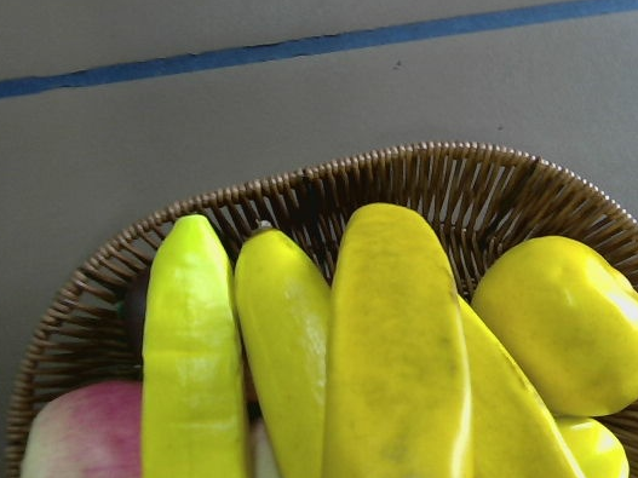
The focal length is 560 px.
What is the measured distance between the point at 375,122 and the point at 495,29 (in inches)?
3.34

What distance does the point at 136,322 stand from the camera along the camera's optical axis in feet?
0.786

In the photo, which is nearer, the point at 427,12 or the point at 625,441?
the point at 625,441

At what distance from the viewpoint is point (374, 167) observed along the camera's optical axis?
25.6cm

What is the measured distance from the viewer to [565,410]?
22.8 cm

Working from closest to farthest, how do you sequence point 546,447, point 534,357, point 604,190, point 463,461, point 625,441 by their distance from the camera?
point 463,461, point 546,447, point 534,357, point 625,441, point 604,190

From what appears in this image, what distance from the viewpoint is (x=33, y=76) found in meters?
0.306

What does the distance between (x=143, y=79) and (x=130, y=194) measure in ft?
0.208

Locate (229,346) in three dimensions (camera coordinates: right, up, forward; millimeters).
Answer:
(-27, -33, 174)

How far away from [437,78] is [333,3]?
0.233 ft

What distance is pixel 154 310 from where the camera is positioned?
177 mm

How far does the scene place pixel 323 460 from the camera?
130mm

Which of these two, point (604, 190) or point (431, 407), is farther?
point (604, 190)

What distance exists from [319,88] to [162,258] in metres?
0.153

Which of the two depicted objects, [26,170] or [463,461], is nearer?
[463,461]

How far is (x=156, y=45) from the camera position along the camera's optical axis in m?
0.305

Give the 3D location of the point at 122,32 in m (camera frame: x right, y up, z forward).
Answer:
(-0.108, 0.114, 0.306)

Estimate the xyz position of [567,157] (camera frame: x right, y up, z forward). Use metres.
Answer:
(0.134, 0.044, 0.297)

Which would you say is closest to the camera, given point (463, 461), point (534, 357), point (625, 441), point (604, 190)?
point (463, 461)

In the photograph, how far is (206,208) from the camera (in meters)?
0.255

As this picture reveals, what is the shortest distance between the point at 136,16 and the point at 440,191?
0.192m

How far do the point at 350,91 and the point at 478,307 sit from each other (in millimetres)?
135

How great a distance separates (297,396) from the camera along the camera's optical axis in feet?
0.524
